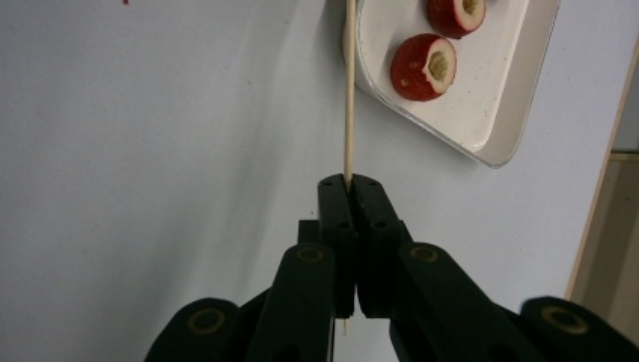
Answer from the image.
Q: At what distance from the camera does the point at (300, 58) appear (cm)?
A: 13.8 centimetres
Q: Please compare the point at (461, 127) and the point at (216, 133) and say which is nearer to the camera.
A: the point at (216, 133)
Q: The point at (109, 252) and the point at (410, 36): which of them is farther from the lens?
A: the point at (410, 36)
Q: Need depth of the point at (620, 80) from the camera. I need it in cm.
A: 35.7 centimetres
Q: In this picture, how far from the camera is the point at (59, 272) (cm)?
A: 10.0 centimetres
